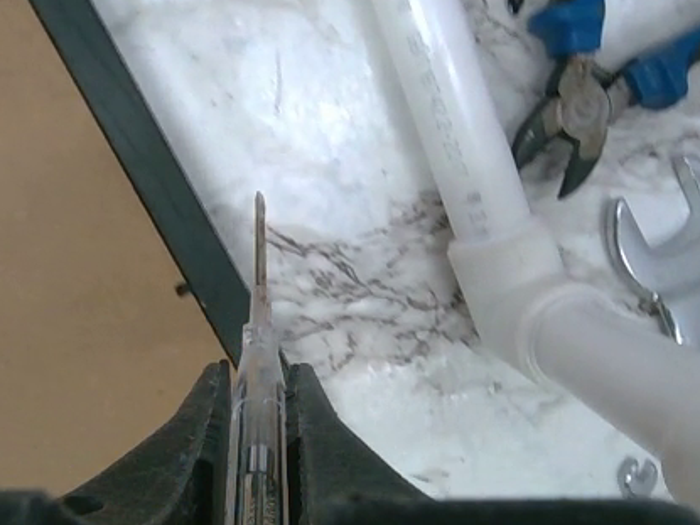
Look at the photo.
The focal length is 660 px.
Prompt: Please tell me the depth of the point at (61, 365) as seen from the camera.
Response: 22.0 cm

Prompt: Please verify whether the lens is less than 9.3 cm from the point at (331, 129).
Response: Nope

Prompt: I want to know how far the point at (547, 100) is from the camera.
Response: 22.2 cm

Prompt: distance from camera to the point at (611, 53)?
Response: 23.8 cm

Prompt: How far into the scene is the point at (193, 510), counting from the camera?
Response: 7.1 cm

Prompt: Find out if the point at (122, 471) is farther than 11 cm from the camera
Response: Nope

